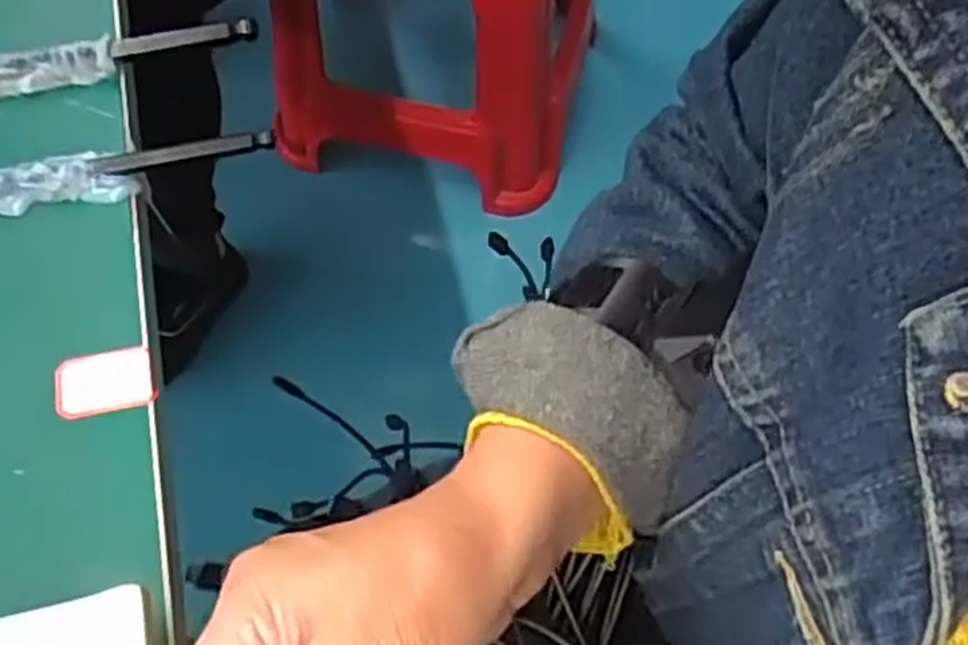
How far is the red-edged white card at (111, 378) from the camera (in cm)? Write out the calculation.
Edges: (54, 393), (152, 375)
Actual size ≈ 3.8 cm
Size in the image = √((152 - 54)² + (393 - 375)²) = 100 px
Focal length ≈ 930 px
Depth = focal length × actual size / size in the image = 930 × 3.8 / 100 = 35.3 cm
